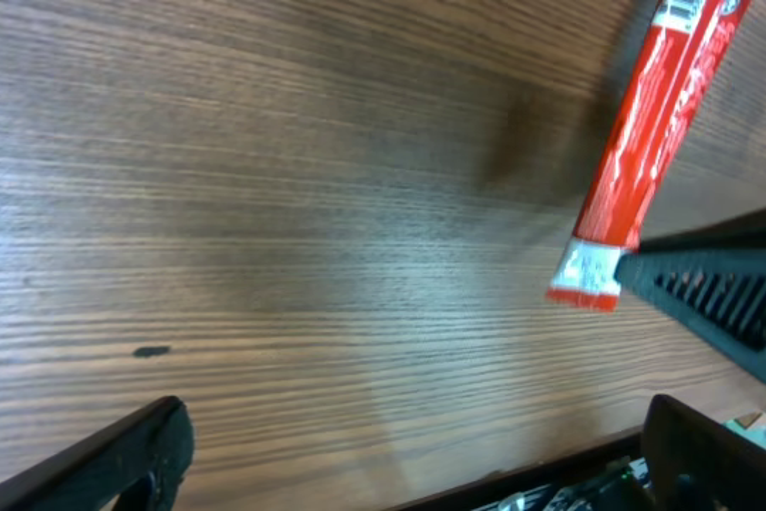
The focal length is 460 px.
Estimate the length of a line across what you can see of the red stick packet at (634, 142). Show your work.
Actual size ≈ 2.5 cm
Edge pixels: (611, 132), (671, 159)
Size in the image = sqrt((671 - 611)^2 + (159 - 132)^2) = 66 px
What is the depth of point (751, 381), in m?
0.662
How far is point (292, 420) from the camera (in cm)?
25.2
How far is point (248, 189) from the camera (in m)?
0.162
